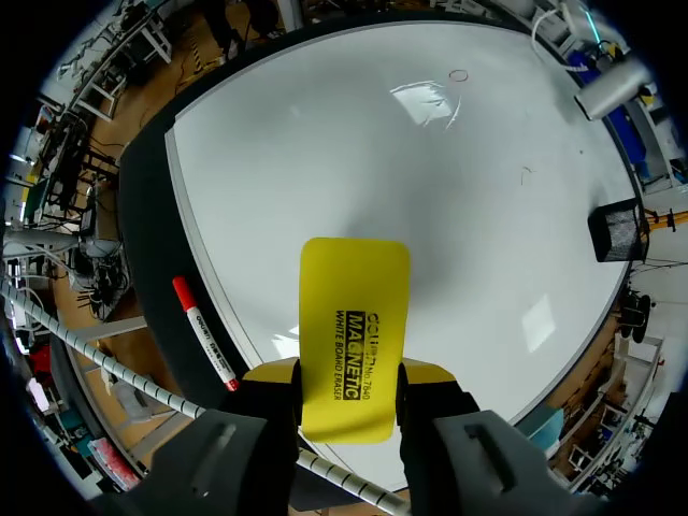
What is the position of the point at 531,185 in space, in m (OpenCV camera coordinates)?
(0.210, -0.090, 0.187)

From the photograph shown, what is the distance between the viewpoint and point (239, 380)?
0.189 m

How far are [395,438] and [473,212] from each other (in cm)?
23.7

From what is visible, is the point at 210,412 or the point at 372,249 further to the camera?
the point at 372,249

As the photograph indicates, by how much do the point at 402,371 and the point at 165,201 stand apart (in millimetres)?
290

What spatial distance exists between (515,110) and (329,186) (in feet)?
0.920

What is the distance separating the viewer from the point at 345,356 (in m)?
0.090

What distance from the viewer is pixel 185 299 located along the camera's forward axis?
18.4cm

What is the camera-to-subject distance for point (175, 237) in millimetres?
193

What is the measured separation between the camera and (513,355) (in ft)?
0.595

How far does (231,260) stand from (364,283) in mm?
149

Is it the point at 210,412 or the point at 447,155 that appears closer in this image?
the point at 210,412

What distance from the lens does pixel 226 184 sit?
0.192 meters

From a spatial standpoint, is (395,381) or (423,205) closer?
(395,381)

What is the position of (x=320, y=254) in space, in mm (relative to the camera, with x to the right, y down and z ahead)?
(-12, -4, 94)

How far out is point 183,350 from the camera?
0.624ft

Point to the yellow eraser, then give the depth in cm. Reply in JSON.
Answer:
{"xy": [354, 324], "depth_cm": 9.2}

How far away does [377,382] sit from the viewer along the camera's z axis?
0.089 m
